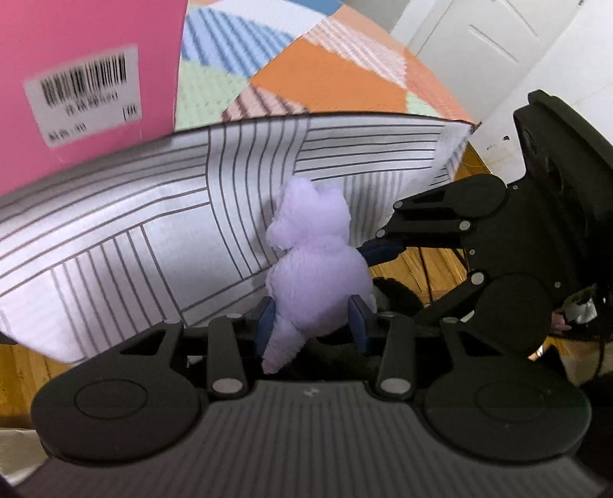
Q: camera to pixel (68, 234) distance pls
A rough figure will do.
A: 13 centimetres
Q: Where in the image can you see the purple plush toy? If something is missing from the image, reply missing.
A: (318, 264)
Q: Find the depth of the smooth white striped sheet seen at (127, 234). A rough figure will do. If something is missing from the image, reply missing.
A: 15 centimetres
